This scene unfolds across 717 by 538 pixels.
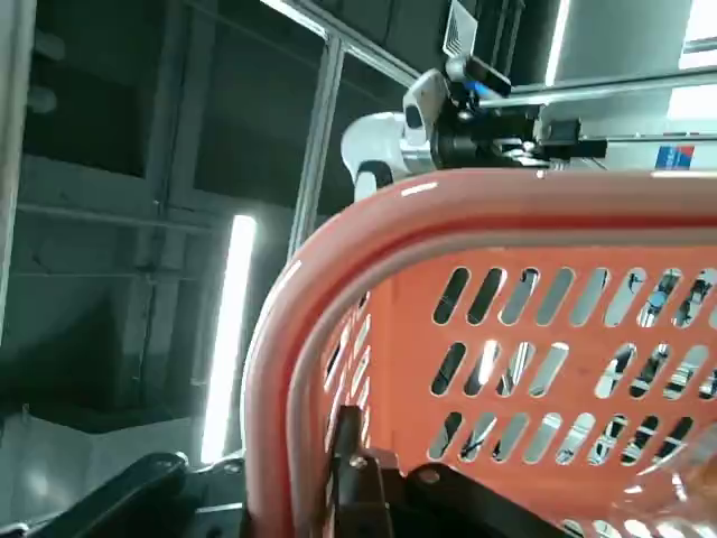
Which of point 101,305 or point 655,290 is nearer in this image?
point 655,290

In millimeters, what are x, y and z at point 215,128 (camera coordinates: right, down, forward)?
(-923, -914, 2768)

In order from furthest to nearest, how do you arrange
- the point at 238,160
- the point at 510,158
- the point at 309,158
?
the point at 238,160 > the point at 309,158 > the point at 510,158

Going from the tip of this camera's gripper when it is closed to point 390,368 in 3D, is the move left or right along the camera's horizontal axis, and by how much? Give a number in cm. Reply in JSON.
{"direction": "right", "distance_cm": 2.4}

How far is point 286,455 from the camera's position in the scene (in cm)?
8.9

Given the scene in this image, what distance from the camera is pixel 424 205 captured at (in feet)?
0.253

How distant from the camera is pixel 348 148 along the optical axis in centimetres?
58.8

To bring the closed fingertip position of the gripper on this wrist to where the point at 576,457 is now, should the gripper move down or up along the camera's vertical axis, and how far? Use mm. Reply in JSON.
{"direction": "down", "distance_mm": 47}

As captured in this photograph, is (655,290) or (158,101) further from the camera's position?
(158,101)

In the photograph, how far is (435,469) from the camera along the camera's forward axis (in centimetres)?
10.4

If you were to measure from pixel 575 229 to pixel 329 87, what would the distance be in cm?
110.1

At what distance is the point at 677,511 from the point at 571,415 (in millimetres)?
60

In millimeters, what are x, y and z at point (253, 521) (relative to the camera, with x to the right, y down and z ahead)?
(-20, 48, 82)

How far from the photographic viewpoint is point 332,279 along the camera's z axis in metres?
0.078

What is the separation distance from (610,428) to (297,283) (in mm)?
237

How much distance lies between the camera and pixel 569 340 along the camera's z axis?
0.725 ft

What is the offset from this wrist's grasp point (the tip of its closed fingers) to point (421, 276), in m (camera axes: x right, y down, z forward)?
(0.039, -0.052, 0.057)

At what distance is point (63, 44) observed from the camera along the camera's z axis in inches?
84.92

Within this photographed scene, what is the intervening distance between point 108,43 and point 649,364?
2.838 metres

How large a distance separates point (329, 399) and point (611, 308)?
0.185 metres

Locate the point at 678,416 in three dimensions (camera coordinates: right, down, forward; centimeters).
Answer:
(17.3, 7.9, 23.4)

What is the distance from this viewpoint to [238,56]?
2.784 m

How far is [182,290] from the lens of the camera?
110.36 inches

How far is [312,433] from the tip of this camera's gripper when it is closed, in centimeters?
6.6

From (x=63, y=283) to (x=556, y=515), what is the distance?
9.011 ft

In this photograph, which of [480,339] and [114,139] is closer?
[480,339]

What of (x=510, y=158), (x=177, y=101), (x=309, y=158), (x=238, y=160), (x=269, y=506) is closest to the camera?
(x=269, y=506)
